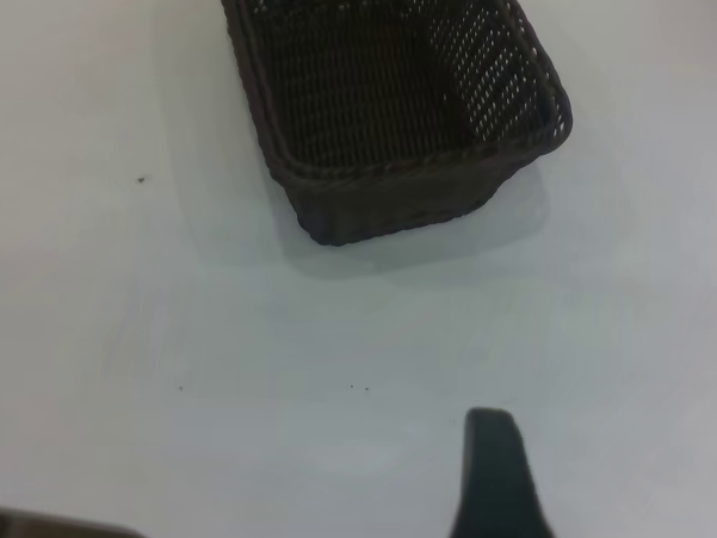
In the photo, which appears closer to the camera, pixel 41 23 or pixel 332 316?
pixel 332 316

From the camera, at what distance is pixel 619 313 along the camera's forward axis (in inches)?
19.60

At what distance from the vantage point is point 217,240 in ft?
1.712

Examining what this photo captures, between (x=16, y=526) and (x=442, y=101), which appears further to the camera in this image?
(x=442, y=101)

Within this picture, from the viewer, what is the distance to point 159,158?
0.560 meters

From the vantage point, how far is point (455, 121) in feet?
1.876

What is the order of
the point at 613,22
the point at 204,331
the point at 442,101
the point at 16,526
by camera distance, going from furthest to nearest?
the point at 613,22 > the point at 442,101 > the point at 204,331 > the point at 16,526

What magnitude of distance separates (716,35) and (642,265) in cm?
26.9

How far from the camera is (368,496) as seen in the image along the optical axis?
0.427 meters

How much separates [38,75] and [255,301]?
283 mm

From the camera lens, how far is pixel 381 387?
1.525 ft

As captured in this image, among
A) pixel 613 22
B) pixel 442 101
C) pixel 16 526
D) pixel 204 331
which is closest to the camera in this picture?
pixel 16 526

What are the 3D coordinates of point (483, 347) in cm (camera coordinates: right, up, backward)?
(8.3, -5.2, -48.1)

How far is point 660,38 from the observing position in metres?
0.646

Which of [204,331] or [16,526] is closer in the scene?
[16,526]

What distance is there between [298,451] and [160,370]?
0.346 feet

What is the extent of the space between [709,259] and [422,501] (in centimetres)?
27.4

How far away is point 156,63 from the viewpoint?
0.613 metres

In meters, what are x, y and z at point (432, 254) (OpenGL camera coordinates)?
(0.053, 0.010, -0.520)

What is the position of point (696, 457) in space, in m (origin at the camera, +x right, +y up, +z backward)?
(0.205, -0.115, -0.445)

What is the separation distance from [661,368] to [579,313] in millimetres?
62

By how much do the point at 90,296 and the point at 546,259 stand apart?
0.319 meters

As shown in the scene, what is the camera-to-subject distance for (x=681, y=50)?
2.096 ft
